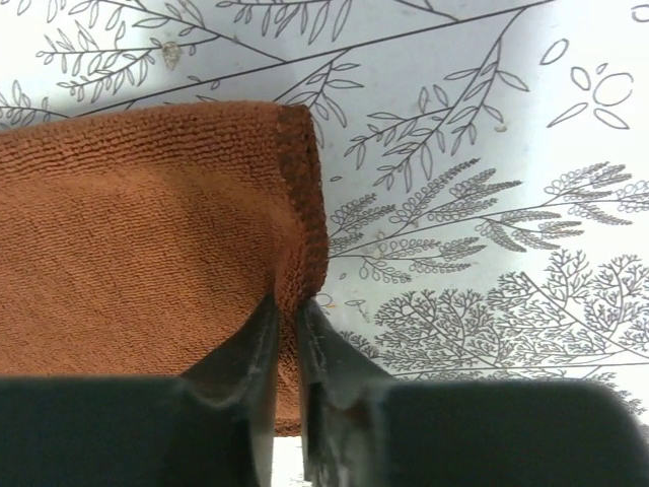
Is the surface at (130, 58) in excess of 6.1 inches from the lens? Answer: No
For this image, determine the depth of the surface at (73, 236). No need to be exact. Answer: 5 inches
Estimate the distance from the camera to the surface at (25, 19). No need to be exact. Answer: 4 inches
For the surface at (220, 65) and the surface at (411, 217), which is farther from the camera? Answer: The surface at (411, 217)
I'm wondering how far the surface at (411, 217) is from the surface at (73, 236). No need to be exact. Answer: 4 inches
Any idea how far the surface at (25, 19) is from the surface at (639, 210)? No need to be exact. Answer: 7 inches
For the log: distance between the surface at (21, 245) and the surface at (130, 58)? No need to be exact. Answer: 3 inches
